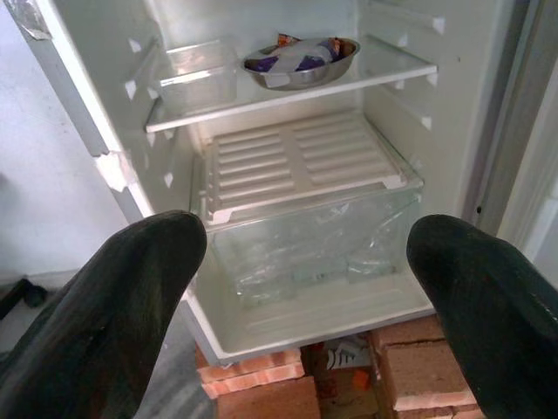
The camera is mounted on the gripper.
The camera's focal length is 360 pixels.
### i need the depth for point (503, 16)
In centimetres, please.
approximately 33.2 cm

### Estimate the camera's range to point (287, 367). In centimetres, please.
approximately 70.4 cm

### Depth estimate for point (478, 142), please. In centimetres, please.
approximately 40.6 cm

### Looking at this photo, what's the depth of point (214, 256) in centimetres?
approximately 59.4 cm

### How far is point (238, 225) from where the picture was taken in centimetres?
approximately 53.3 cm

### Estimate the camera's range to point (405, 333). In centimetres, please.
approximately 64.7 cm

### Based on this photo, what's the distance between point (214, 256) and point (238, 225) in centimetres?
approximately 9.4 cm

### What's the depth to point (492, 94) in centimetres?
approximately 37.1 cm

